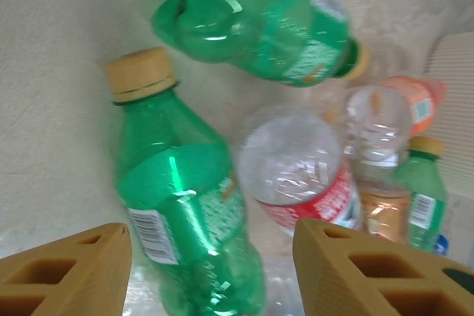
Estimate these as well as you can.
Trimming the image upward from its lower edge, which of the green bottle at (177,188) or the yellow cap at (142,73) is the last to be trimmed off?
the yellow cap
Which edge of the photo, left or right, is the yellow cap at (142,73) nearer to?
left
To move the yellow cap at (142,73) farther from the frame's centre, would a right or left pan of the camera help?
right
